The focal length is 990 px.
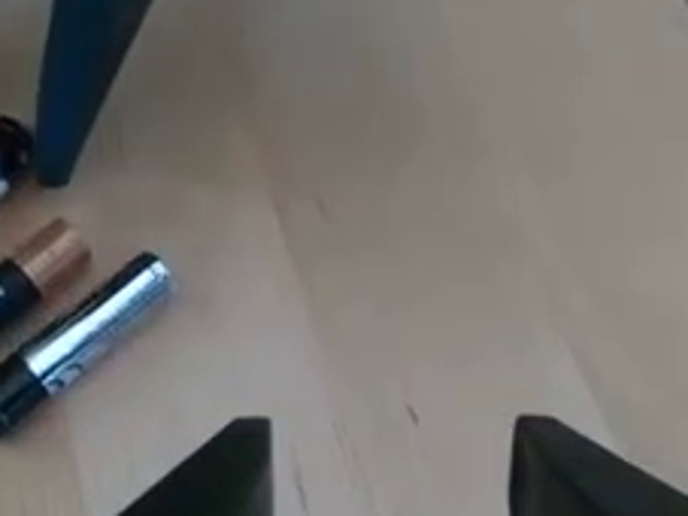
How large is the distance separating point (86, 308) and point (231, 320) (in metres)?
0.028

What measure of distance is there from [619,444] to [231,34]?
12.1 centimetres

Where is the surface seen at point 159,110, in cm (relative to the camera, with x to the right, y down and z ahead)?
(-4.0, -3.1, 21.0)

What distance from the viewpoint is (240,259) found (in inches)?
7.64

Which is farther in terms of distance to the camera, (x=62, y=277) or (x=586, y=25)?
(x=586, y=25)

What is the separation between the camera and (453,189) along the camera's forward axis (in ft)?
0.684

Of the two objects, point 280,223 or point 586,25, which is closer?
point 280,223

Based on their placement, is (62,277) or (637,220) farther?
(637,220)

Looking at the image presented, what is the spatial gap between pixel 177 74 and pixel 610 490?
0.156 metres

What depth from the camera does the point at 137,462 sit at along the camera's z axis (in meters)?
0.172

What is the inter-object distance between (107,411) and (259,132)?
69 millimetres

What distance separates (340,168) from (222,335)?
0.046m

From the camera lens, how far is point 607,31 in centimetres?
23.6

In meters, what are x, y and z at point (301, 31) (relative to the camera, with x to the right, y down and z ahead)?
(-0.010, -0.051, 0.225)

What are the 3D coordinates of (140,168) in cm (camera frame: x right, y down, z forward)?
(-4.2, -1.8, 20.2)

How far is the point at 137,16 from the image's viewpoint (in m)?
0.181

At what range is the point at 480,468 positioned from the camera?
17.9cm

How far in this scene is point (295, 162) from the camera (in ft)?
0.679

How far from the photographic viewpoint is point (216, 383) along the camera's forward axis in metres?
0.180

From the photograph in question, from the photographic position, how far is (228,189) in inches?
7.94

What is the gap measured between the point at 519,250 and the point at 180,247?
0.069m
